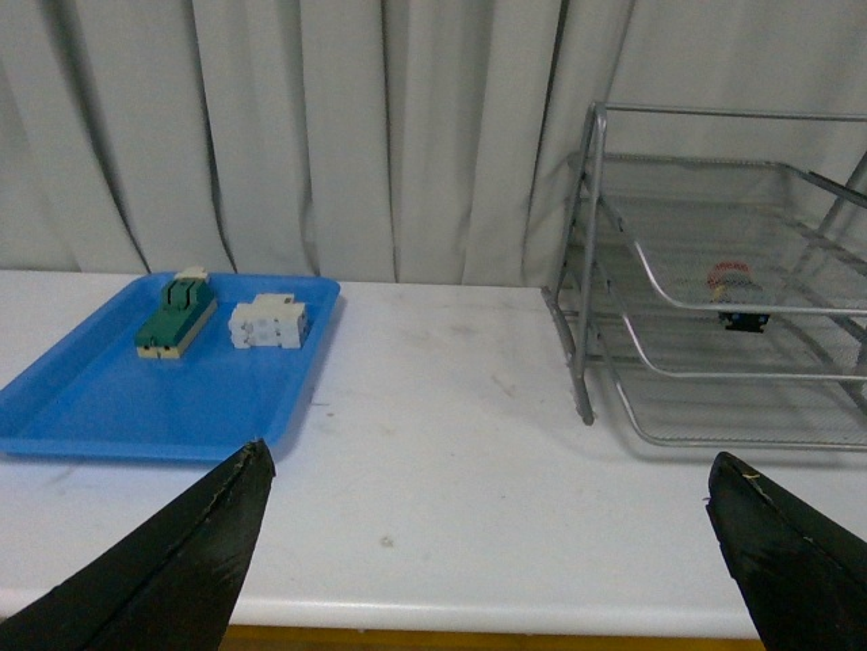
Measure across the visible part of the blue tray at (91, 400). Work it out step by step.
Actual size ≈ 26.5 cm
Edges: (30, 367), (310, 367)
Size in the image = 310 − 30 = 280 px
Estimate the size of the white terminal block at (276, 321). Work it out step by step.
Actual size ≈ 8.4 cm
Edges: (229, 321), (306, 321)
Size in the image = 306 − 229 = 77 px
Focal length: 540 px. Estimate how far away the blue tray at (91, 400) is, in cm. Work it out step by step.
Distance from the camera = focal length × actual size / size in the image = 540 × 26.5 / 280 = 51.1 cm
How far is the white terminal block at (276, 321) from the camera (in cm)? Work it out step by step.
Distance from the camera = focal length × actual size / size in the image = 540 × 8.4 / 77 = 58.9 cm
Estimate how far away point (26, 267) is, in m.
0.75
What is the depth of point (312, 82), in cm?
58.8
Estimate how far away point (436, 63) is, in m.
0.58
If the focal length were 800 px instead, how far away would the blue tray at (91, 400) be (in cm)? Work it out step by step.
Distance from the camera = focal length × actual size / size in the image = 800 × 26.5 / 280 = 75.7 cm
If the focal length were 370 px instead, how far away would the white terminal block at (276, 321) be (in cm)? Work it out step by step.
Distance from the camera = focal length × actual size / size in the image = 370 × 8.4 / 77 = 40.4 cm
